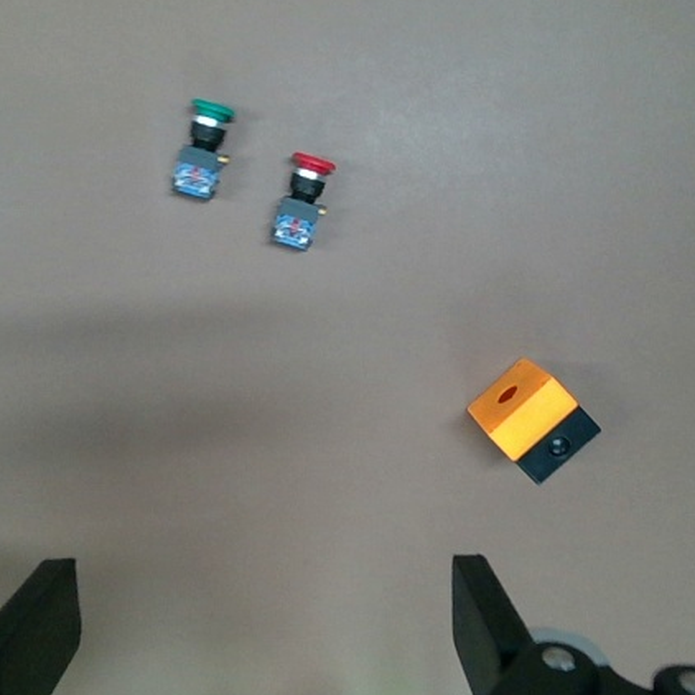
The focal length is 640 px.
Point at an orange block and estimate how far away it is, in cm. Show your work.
Location: (524, 404)
Edges: (490, 435), (554, 378)
Size in the image = sqrt((554 - 490)^2 + (435 - 378)^2) = 86 px
True size ≈ 7.0 cm
Depth = focal length * true size / size in the image = 640 * 7.0 / 86 = 52.1 cm
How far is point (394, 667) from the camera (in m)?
0.665
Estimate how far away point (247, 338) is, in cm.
59.1
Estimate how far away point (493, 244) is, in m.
0.575
